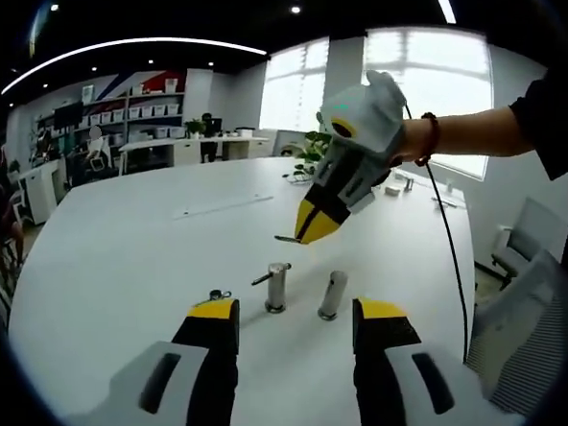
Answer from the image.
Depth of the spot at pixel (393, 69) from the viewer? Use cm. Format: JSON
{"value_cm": 184}
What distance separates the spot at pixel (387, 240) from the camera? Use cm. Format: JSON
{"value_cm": 42}
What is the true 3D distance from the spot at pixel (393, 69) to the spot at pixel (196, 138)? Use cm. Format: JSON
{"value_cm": 315}
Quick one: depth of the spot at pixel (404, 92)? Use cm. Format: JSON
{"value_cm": 184}
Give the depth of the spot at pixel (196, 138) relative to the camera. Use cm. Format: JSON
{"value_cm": 300}
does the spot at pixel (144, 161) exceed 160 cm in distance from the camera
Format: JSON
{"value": true}
